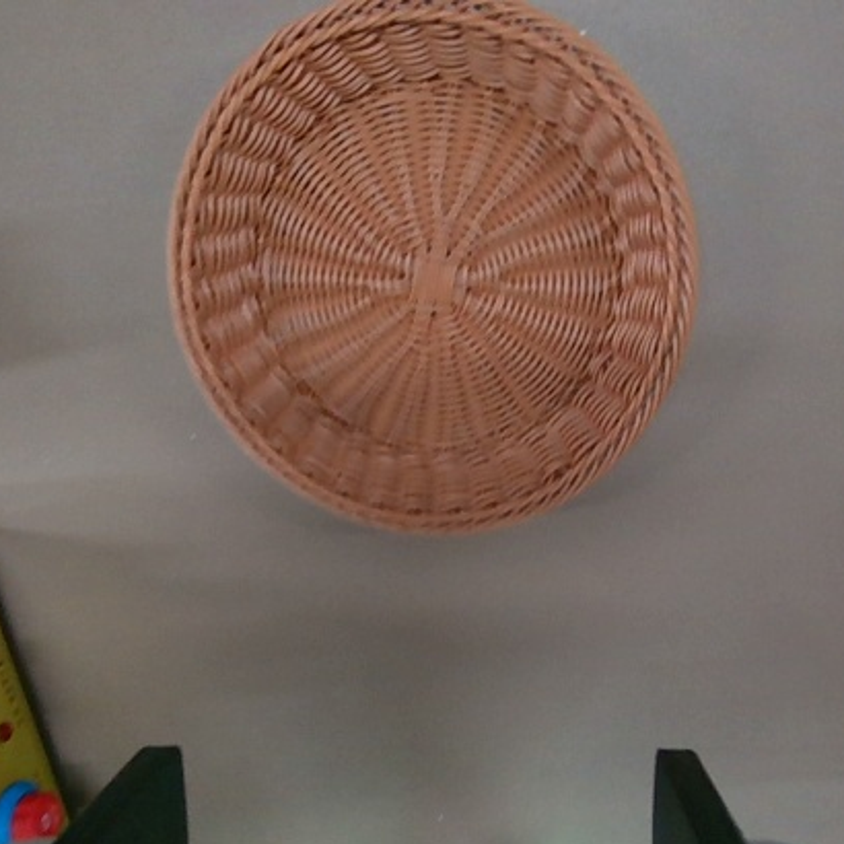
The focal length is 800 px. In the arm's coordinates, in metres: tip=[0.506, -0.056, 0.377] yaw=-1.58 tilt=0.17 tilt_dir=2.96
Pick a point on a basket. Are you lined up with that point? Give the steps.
Basket: at (435, 256)
Going straight down, the gripper lands at: (479, 396)
Offset right in the picture ≈ -0.025 m
Offset up in the picture ≈ 0.086 m
Picture right, in the arm's axes = (cos(yaw), sin(yaw)) = (cos(-1.58), sin(-1.58)) = (-0.009, -1.000)
Picture up, in the arm's axes = (-sin(yaw), cos(yaw)) = (1.000, -0.009)
Move = offset right * picture right + offset up * picture up = -0.025 * (-0.009, -1.000) + 0.086 * (1.000, -0.009) = (0.086, 0.024) m
New position = tip + move = (0.506, -0.056) + (0.086, 0.024) = (0.592, -0.032) m
Distance to move = sqrt(0.086^2 + 0.024^2) = 0.089 m
Lined up (within 0.02 m)? 0.089 >= 0.02, so no
